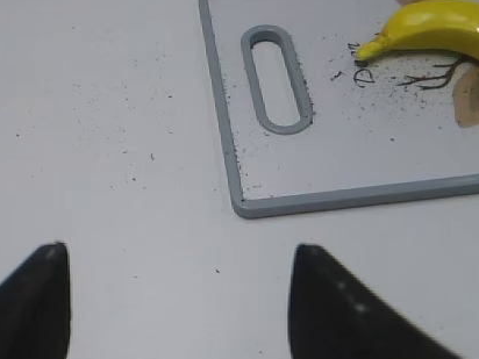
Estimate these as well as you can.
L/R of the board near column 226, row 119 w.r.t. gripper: Right.
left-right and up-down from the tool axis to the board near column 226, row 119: 3.8 centimetres right, 6.1 centimetres down.
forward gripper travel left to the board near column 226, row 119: 29.4 centimetres.
